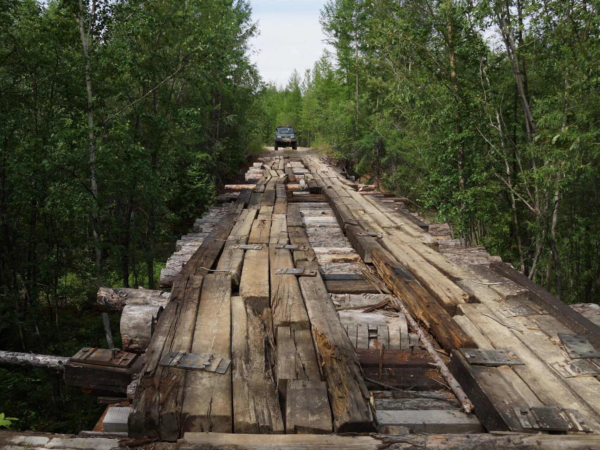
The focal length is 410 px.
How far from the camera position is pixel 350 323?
110 inches

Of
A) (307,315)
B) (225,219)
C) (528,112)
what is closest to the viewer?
(307,315)

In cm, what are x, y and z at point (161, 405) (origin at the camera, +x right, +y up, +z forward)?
(-60, -78, 178)

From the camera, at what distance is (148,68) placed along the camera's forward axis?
950cm

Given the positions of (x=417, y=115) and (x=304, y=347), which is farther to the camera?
(x=417, y=115)

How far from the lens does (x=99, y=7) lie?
8161mm

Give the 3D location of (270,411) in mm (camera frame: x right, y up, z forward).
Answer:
(-129, -817, 1787)

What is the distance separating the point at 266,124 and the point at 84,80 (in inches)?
1029

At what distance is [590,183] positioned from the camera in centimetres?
952

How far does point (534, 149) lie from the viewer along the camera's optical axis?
7418mm

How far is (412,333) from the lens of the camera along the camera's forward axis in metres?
2.78

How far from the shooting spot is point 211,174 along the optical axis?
21446 millimetres

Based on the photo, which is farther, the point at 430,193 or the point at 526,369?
the point at 430,193

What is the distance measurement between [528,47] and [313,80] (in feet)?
144

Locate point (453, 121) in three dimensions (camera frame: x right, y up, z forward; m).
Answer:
(3.67, 2.46, 9.63)

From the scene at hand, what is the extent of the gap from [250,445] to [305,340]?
2.77 ft

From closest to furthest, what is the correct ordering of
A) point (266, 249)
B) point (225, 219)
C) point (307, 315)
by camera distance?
1. point (307, 315)
2. point (266, 249)
3. point (225, 219)

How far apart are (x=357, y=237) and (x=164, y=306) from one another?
2.41m

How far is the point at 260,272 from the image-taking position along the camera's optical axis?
3.56 metres

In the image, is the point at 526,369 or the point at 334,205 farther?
the point at 334,205

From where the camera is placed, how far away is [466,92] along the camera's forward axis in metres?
8.98

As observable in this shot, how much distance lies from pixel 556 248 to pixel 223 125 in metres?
16.8

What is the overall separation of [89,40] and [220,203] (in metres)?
4.24
